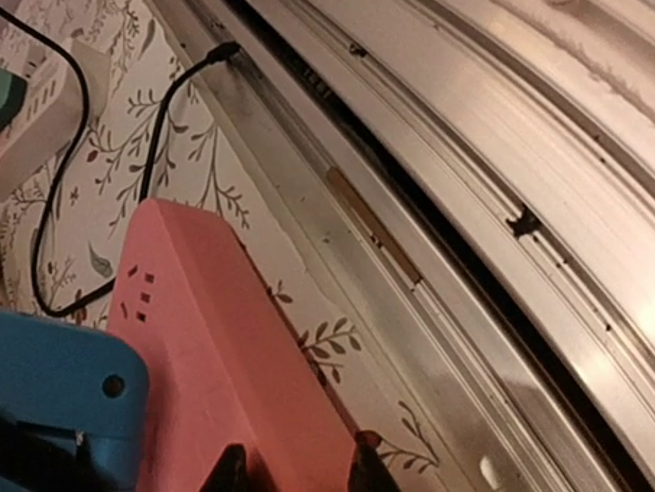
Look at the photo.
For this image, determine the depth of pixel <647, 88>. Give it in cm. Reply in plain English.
Pixel <647, 88> has a depth from the camera of 10.9 centimetres.
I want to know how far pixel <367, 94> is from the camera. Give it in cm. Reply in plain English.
Measured from the camera, pixel <367, 94> is 15.9 centimetres away.
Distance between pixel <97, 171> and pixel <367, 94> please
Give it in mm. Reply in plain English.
The distance separating pixel <97, 171> and pixel <367, 94> is roughly 166 millimetres.
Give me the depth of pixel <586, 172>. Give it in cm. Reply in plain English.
From the viewpoint of this photo, pixel <586, 172> is 11.7 centimetres away.
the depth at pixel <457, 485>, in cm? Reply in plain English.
Measured from the camera, pixel <457, 485> is 12.1 centimetres away.
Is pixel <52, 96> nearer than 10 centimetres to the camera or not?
Nope.
